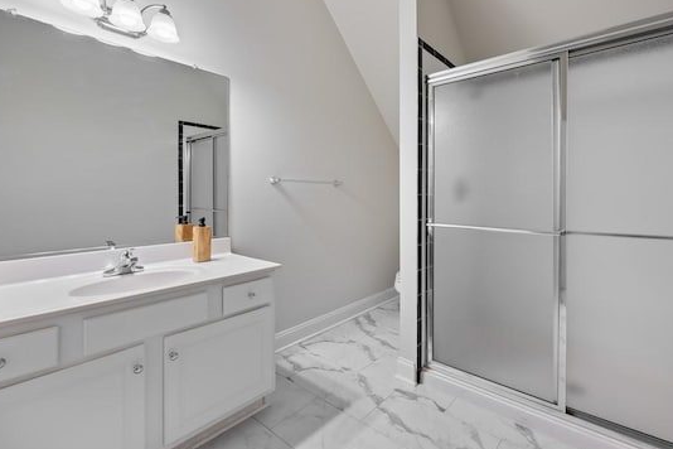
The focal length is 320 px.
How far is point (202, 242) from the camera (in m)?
1.71
